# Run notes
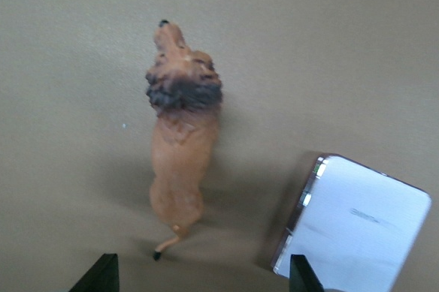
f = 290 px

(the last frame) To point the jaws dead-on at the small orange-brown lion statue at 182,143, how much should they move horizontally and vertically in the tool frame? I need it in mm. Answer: Move 8 mm to the left and 68 mm up to align with the small orange-brown lion statue at 182,143.
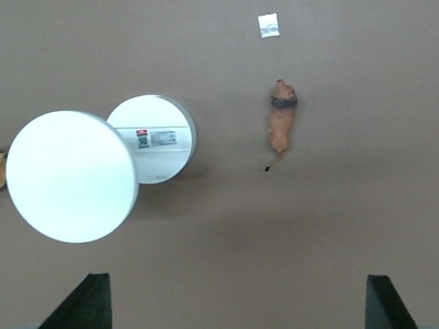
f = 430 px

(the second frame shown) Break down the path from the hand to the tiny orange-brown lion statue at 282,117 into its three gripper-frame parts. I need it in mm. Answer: It needs 28 mm to the right, 34 mm up and 386 mm forward.
